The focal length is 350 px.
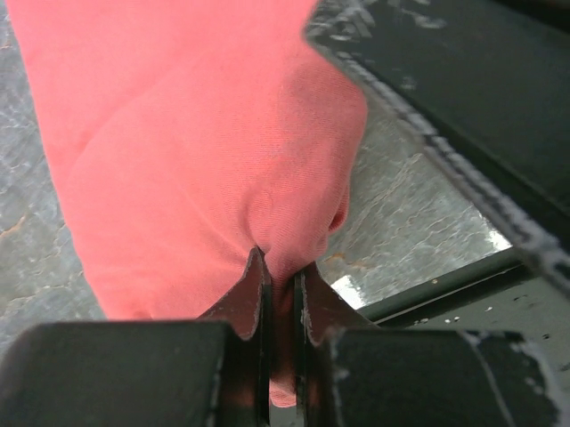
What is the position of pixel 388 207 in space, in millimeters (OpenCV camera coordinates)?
(61, -4, 216)

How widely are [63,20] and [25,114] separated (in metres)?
0.10

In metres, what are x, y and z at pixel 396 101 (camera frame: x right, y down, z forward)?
(0.019, -0.020, 0.062)

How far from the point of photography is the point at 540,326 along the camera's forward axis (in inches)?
8.25

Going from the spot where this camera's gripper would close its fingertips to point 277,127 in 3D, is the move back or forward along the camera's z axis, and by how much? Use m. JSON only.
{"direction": "back", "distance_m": 0.024}

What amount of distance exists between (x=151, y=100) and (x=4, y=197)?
204 mm

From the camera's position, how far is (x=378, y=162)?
21.1 centimetres

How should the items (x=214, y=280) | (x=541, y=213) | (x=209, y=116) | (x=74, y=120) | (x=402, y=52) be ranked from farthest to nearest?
(x=74, y=120) → (x=214, y=280) → (x=209, y=116) → (x=402, y=52) → (x=541, y=213)

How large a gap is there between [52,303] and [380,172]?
0.30 m

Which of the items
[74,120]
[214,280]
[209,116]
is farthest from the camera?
[74,120]

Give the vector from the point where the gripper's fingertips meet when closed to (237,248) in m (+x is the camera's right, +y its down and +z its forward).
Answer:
(-0.024, -0.002, 0.019)

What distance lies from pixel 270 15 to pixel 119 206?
131 mm

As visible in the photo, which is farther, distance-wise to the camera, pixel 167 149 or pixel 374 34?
pixel 167 149

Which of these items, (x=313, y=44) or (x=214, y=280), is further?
(x=214, y=280)

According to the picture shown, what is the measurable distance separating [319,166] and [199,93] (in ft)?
0.26

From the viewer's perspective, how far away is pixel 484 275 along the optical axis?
0.706 feet

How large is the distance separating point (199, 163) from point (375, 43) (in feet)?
0.37

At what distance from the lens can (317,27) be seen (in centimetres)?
7.8

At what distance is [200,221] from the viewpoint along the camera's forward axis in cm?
17.6

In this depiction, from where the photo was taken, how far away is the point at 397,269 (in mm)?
223

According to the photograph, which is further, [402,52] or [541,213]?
[402,52]

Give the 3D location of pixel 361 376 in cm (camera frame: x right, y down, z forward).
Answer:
(0.6, 1.4, 3.1)

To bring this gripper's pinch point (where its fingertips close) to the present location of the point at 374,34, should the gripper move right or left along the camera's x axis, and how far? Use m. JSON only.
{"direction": "right", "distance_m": 0.018}

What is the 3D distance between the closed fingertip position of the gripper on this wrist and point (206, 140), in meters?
0.06

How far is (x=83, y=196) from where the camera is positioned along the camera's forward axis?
20.7 centimetres

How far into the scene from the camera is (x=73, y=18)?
20.1cm

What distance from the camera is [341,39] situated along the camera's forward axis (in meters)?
0.07
